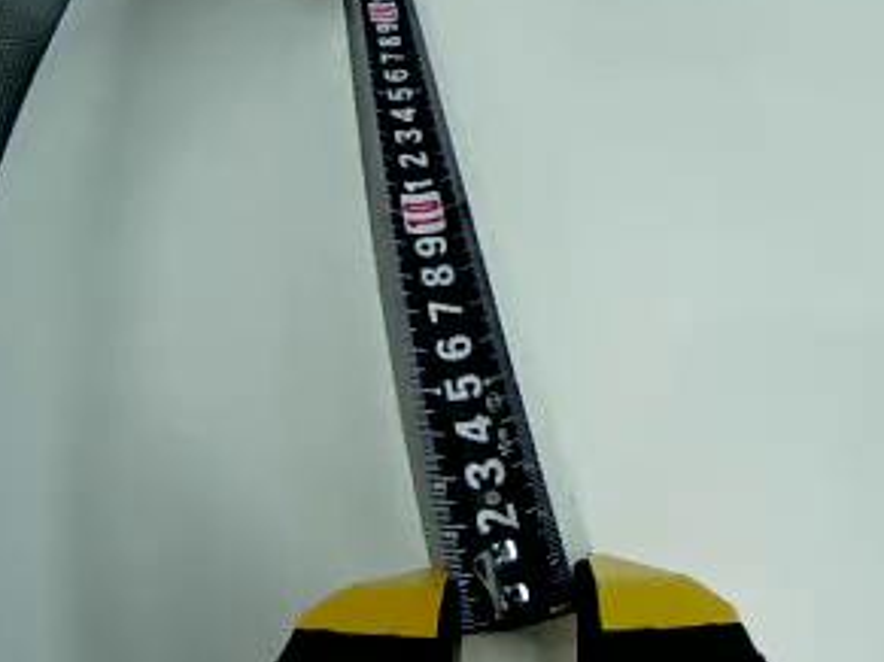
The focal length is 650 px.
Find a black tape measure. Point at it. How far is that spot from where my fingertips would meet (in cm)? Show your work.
Where the fingertips would meet: pixel (518, 562), depth ≈ 12.5 cm
Black tape measure: pixel (496, 539), depth ≈ 12.2 cm
Forward = object depth - fingertip depth = 12.2 - 12.5 = -0.3 cm
Right of the fingertips ≈ -0.4 cm
Down from the fingertips ≈ -0.7 cm
Straight-line distance = √(forward² + right² + down²) = √((-0.3)² + (-0.4)² + (-0.7)²) = 0.9 cm
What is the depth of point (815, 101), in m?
0.197
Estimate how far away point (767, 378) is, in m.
0.146
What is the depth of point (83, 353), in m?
0.162
